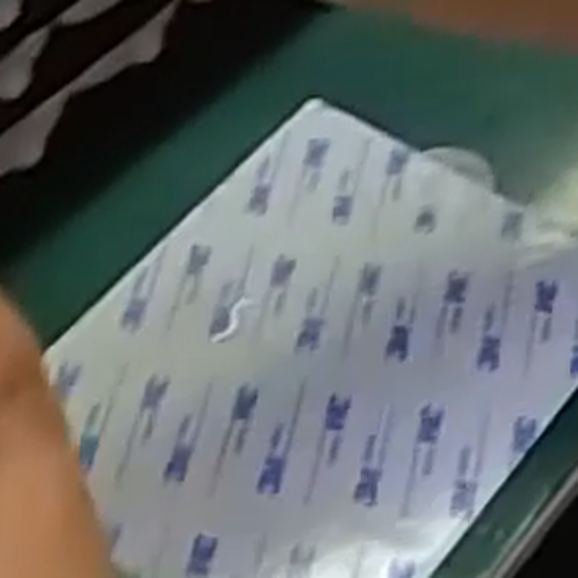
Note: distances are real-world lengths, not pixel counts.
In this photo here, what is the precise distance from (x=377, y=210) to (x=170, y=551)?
5.41 inches

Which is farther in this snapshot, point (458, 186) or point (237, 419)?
point (458, 186)

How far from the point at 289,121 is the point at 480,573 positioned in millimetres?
175

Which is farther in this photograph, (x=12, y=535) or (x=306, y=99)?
(x=306, y=99)

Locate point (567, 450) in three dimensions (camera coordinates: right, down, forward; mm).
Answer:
(79, 46, 412)

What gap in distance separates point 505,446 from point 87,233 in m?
0.160

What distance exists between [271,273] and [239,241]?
17mm

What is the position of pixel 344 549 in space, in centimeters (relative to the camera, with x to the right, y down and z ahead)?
(1.5, 7.1, 39.3)

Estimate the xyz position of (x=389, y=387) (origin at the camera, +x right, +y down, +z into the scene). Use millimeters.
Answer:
(30, 29, 429)

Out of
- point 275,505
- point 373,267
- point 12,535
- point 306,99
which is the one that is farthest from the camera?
point 306,99

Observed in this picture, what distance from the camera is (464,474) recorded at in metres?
0.409

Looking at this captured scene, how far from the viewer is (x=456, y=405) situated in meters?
0.424

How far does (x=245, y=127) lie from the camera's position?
508mm

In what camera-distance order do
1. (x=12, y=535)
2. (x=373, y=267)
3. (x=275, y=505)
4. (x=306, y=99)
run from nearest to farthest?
(x=12, y=535) < (x=275, y=505) < (x=373, y=267) < (x=306, y=99)

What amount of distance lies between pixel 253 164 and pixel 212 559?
0.472 feet

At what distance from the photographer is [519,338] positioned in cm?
43.7

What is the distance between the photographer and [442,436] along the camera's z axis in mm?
417

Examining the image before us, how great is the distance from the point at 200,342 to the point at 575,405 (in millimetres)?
114

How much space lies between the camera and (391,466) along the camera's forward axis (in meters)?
0.410

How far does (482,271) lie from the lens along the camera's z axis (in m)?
0.453

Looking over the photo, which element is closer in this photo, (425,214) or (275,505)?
(275,505)

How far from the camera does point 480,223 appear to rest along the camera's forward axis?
470 millimetres

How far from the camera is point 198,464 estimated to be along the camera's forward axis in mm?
416
